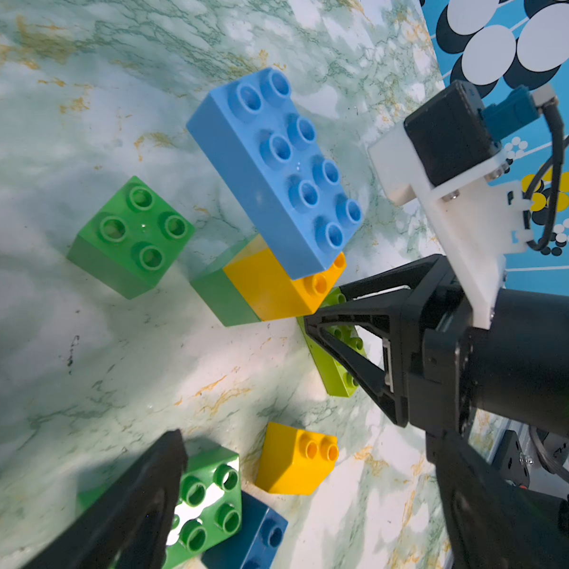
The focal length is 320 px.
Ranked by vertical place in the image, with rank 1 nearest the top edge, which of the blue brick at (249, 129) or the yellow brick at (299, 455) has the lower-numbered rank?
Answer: the blue brick
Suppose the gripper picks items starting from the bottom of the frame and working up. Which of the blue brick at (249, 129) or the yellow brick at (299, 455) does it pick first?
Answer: the yellow brick
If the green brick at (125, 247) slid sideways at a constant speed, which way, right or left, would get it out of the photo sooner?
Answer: left
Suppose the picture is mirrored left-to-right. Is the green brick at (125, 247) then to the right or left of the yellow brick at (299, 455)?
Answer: right
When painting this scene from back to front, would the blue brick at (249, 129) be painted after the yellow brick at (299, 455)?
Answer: yes
